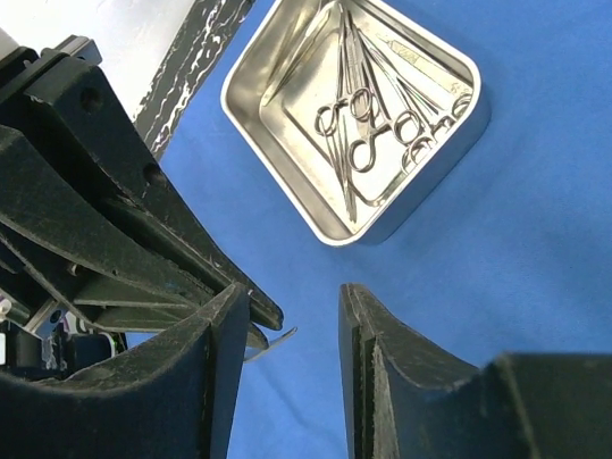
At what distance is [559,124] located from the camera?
0.920 feet

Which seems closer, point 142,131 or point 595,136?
point 595,136

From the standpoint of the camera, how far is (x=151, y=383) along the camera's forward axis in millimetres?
64

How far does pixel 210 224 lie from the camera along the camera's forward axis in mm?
489

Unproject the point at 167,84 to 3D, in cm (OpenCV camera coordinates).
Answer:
(-19.0, -19.8, 62.0)

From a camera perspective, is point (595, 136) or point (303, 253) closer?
point (595, 136)

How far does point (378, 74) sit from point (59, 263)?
0.987 ft

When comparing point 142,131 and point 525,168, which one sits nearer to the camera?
point 525,168

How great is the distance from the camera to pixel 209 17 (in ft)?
1.900

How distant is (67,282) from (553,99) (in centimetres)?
29.5

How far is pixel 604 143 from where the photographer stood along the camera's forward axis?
26.2 cm

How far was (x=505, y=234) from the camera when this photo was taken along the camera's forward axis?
0.289 meters

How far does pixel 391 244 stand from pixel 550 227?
112 millimetres

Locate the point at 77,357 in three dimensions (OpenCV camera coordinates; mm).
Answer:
(-267, 150, 522)

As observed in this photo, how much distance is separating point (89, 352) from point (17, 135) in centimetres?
48.0

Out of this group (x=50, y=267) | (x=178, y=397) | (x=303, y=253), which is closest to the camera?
(x=178, y=397)

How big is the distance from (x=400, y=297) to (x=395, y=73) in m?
0.182

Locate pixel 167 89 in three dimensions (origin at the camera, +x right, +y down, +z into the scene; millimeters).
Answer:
(-189, -191, 617)

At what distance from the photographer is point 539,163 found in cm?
28.4

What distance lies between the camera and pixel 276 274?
0.414 metres

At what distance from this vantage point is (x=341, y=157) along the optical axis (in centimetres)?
38.5

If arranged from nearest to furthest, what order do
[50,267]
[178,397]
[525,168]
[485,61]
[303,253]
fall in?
[178,397] < [50,267] < [525,168] < [485,61] < [303,253]

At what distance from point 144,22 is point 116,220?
0.565 metres
